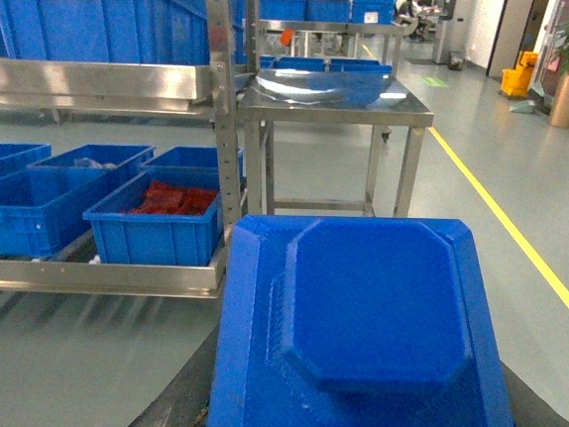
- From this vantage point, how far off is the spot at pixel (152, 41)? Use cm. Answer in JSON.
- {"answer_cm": 89.4}
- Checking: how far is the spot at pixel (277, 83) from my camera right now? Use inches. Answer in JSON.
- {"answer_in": 56.5}
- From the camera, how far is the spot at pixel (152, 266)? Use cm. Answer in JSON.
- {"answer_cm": 117.2}
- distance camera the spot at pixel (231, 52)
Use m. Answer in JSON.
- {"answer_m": 1.021}
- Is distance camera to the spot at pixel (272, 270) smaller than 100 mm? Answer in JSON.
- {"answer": true}
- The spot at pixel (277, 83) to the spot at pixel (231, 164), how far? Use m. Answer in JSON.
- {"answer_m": 0.455}
